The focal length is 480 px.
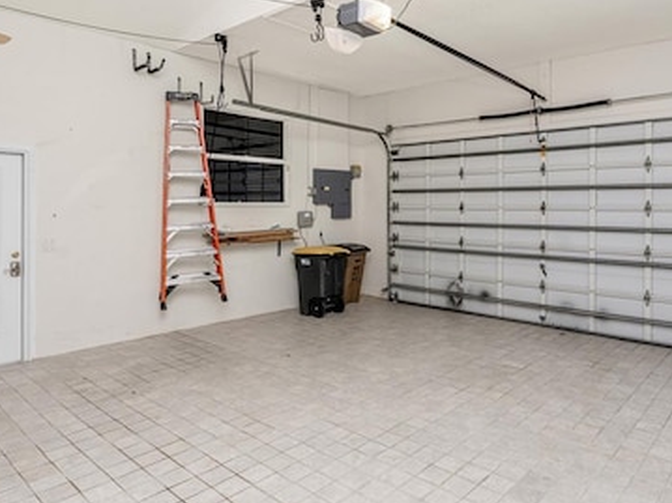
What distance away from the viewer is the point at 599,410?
11.3 ft

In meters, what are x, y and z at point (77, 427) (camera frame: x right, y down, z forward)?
(-1.70, 1.15, 3.65)

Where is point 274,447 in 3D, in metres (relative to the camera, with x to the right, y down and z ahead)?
(-0.35, 1.19, 3.21)

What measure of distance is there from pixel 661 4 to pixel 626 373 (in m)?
3.32

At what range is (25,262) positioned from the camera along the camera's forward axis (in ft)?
16.7

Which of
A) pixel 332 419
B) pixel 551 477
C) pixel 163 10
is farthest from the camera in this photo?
pixel 163 10

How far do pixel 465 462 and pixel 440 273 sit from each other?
4.38m

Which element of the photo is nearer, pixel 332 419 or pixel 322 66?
pixel 332 419

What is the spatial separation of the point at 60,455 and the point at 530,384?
11.0 feet

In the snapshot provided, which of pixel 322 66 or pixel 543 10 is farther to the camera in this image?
pixel 322 66

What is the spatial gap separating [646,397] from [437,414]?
67.0 inches

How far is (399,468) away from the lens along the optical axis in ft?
9.42

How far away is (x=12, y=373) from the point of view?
482 centimetres

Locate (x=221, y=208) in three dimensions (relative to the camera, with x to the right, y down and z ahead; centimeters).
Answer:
(-141, -59, 638)

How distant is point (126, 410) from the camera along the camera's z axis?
12.8 ft

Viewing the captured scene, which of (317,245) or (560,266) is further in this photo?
(317,245)

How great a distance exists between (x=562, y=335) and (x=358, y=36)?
4.18m

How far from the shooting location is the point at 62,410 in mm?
3948

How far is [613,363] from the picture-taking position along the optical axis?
4460 mm

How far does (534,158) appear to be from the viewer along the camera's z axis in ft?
19.2

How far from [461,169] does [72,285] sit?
16.1 feet

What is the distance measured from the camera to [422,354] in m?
4.96

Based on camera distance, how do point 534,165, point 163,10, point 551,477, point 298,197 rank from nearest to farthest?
point 551,477, point 163,10, point 534,165, point 298,197
